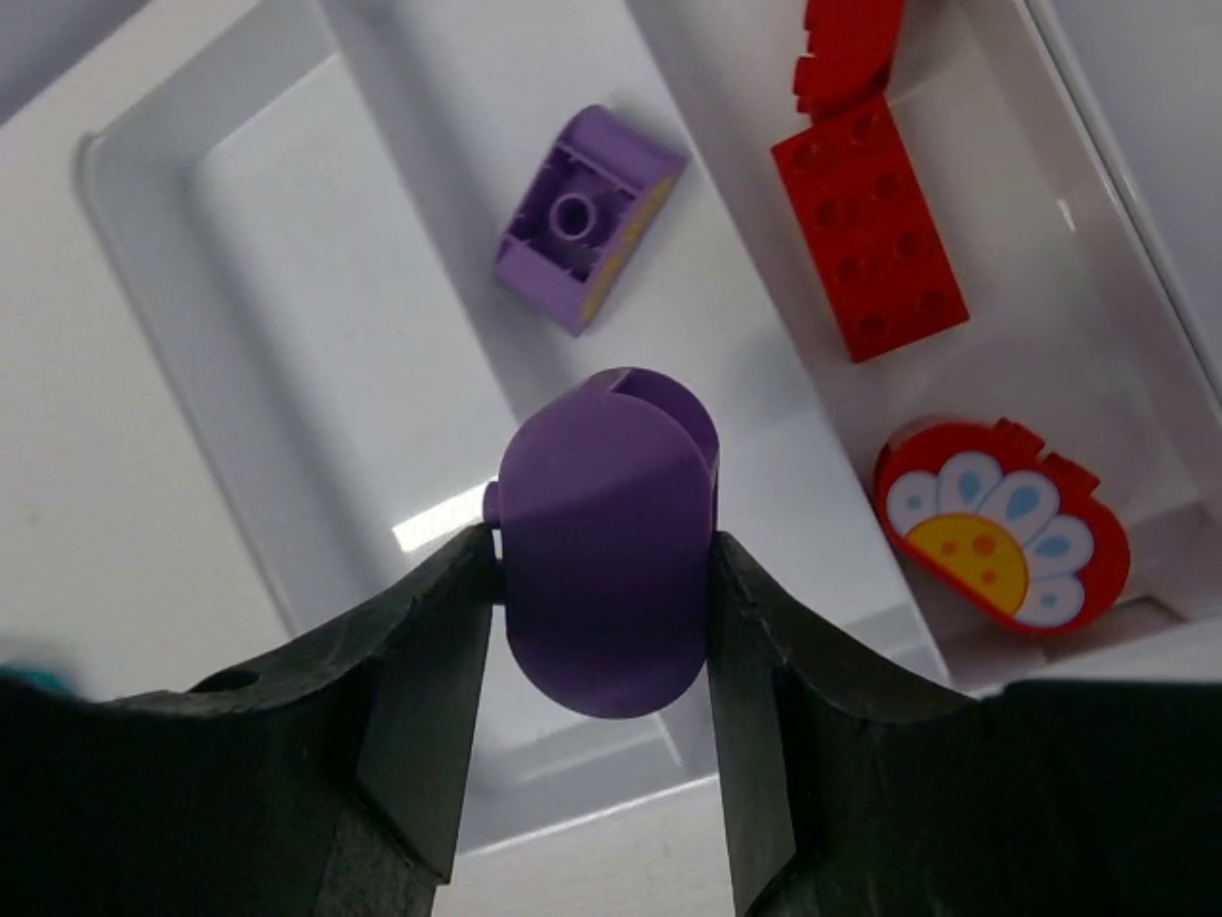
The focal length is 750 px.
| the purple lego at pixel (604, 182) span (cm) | 5.8 |
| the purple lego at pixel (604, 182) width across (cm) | 3.4 |
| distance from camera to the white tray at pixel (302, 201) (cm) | 26.5 |
